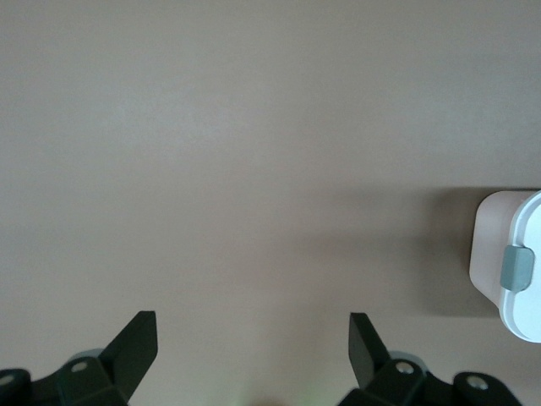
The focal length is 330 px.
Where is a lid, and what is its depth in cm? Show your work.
Location: (521, 266)
Edge pixels: (520, 206), (520, 337)
Span in the image = 337 - 206 = 131 px
True span ≈ 19.9 cm
Distance from the camera = focal length · true span / span in the image = 330 · 19.9 / 131 = 50.1 cm
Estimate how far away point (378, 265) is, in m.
0.629
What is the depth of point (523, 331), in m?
0.483
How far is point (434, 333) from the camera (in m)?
0.651
